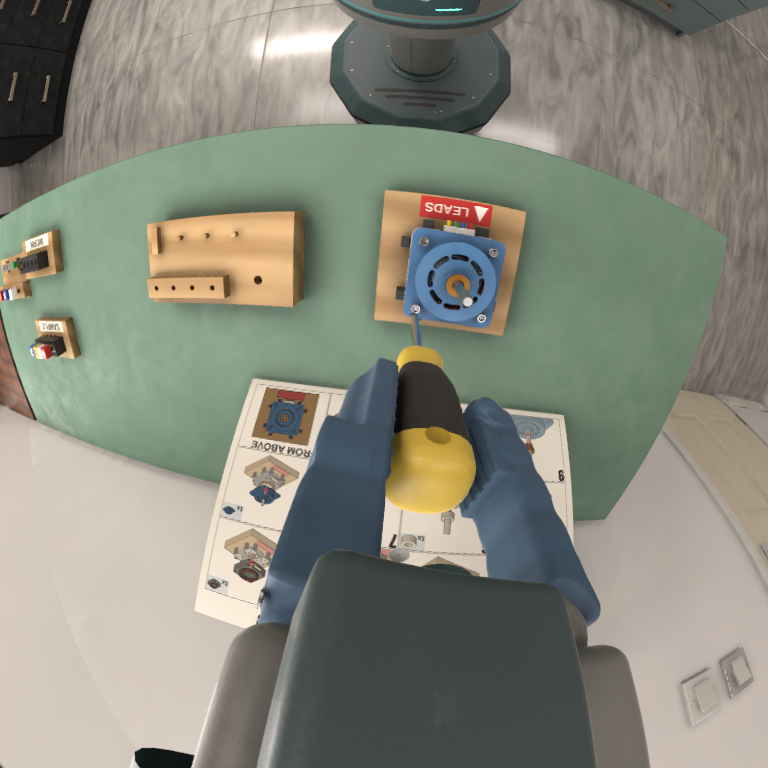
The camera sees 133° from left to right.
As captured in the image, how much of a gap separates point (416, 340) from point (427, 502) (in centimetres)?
13.0

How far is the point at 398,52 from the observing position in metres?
0.51

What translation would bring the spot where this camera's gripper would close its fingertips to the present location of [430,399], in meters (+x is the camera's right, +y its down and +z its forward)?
(0.016, 0.002, -0.025)

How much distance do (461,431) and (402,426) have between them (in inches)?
0.82

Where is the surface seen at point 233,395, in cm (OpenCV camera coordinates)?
(-21.4, 1.6, 43.7)

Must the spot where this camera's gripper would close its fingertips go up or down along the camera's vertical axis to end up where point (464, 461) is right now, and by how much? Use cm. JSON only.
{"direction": "down", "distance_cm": 2.0}

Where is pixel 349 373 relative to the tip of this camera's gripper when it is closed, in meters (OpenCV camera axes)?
(-0.045, -0.017, 0.255)

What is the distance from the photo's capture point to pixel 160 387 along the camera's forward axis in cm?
44.5

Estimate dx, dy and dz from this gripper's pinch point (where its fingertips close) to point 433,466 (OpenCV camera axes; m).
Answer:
(0.013, 0.021, -0.053)

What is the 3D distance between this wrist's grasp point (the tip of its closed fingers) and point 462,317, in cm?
15.7

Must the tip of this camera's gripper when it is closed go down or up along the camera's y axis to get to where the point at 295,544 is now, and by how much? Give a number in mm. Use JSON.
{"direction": "down", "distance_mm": 25}

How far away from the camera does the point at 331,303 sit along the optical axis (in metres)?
0.36

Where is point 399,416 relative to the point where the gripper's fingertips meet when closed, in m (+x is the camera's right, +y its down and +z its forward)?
(0.003, 0.007, -0.032)

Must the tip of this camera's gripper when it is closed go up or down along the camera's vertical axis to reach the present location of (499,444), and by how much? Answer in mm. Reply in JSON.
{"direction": "down", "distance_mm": 18}

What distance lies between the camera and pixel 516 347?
0.37 m

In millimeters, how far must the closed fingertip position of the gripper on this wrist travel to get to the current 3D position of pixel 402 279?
203

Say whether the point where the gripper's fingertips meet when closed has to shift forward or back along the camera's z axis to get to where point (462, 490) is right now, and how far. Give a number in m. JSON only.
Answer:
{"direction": "back", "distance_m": 0.047}

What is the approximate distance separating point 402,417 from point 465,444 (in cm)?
2.4

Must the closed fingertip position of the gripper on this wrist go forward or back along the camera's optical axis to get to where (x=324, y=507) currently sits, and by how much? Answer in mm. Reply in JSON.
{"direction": "back", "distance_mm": 86}

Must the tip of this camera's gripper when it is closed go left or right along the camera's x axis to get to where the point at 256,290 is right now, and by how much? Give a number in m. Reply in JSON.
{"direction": "left", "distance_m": 0.138}
